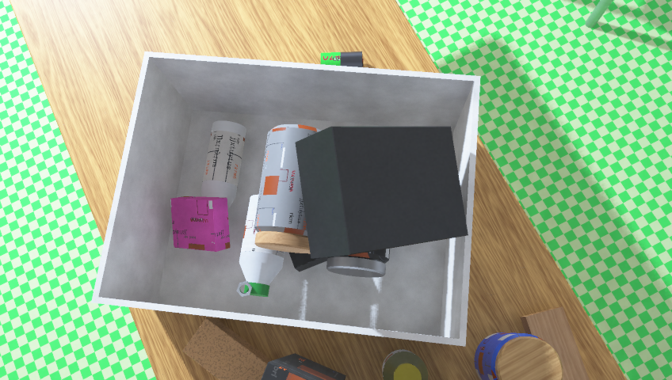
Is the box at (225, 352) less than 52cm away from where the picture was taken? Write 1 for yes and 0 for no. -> 0
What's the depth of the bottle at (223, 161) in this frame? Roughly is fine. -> Roughly 75cm
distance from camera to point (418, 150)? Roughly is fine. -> Roughly 56cm
